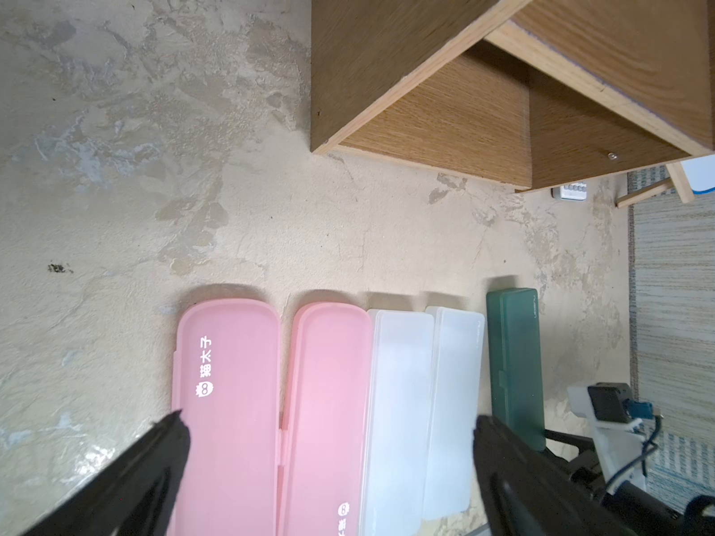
Q1. Where's the dark green case @ (512, 304) relative to the claw, left or right?
A1. Right

Q2. How far do the arm's fingertips sit from the pink case @ (334, 330) (millimeters)?
A2. About 170 mm

